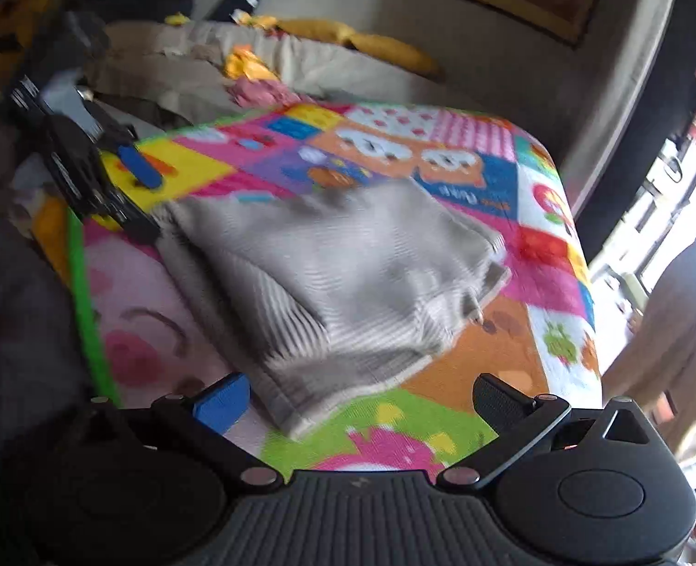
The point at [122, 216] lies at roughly 19.8 cm from the camera.
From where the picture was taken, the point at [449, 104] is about 127.0 cm away.
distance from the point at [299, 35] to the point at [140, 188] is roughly 162.1 cm
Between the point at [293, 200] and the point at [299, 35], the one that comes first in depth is the point at [293, 200].
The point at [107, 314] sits 18.3 cm from the camera.
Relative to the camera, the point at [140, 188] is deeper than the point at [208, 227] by 8.0 cm.
